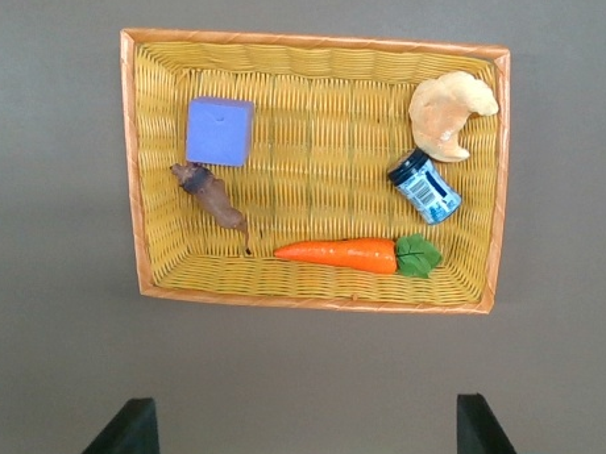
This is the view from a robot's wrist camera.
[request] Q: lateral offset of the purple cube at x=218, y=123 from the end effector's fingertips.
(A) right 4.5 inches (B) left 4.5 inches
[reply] B
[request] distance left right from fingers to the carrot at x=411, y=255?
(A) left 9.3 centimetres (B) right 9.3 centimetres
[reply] B
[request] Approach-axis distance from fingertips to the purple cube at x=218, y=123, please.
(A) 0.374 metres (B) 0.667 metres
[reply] A
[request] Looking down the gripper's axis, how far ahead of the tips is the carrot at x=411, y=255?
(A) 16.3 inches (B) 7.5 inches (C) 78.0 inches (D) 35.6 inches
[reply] A
